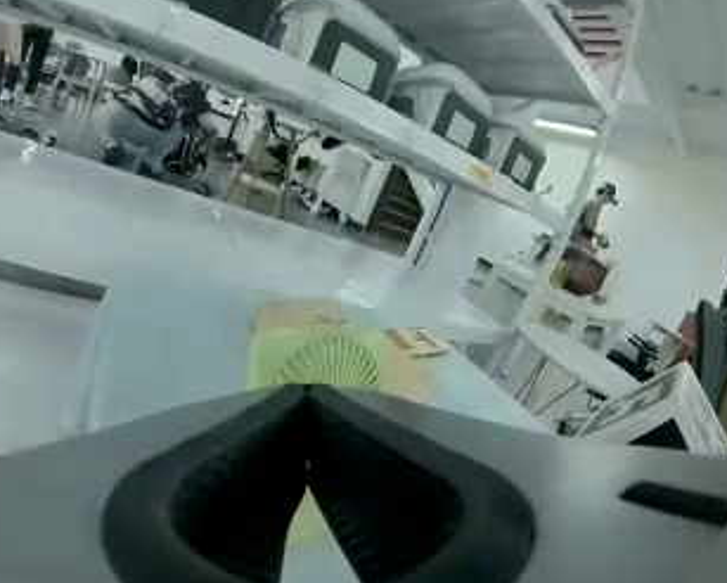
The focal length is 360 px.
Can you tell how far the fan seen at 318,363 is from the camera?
Around 262 millimetres.
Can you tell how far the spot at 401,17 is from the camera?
Around 980 millimetres.
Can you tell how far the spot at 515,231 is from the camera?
Around 4750 millimetres.
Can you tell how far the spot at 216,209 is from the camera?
Around 992 millimetres.
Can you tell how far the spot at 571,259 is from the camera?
Around 1809 millimetres.
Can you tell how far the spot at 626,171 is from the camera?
Around 4088 millimetres.
